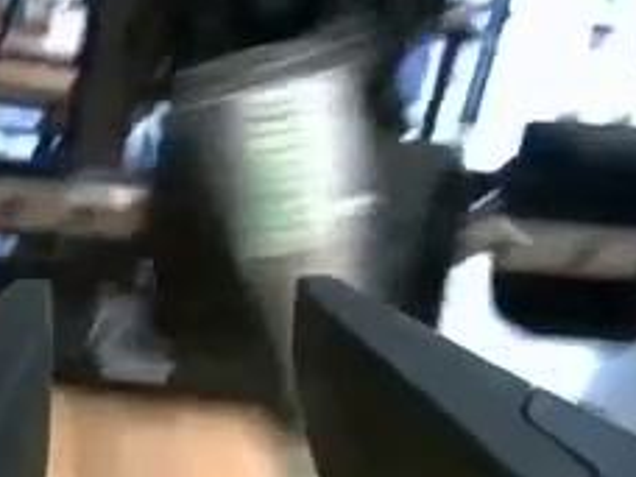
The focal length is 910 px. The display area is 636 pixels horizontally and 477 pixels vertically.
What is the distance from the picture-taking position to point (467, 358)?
0.295 feet

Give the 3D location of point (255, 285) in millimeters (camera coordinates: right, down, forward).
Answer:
(-13, 9, 181)

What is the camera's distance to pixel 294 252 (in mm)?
180

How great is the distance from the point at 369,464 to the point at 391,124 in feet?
0.402

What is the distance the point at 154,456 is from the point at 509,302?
424 mm

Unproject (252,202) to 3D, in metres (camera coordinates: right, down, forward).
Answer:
(-0.013, -0.007, 0.181)

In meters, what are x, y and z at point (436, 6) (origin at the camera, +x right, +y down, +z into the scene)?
(0.026, -0.054, 0.218)

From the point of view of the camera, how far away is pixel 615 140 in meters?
0.232

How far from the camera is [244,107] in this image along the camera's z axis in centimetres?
18.0

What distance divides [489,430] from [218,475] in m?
0.554

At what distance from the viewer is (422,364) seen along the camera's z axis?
8.6 centimetres

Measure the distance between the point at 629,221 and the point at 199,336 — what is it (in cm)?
10.6

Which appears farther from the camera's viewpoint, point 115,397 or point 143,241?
point 115,397

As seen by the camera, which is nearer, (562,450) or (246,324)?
(562,450)

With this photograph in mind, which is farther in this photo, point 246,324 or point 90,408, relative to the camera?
point 90,408

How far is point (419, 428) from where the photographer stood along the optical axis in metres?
0.080

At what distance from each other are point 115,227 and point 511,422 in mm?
144

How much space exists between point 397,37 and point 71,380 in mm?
498

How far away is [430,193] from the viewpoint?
0.687ft

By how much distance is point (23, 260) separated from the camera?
21.5cm

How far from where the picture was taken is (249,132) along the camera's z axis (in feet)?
0.593

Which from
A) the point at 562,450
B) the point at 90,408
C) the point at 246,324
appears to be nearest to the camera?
the point at 562,450

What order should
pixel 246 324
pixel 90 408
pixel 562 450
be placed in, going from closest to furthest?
pixel 562 450 < pixel 246 324 < pixel 90 408
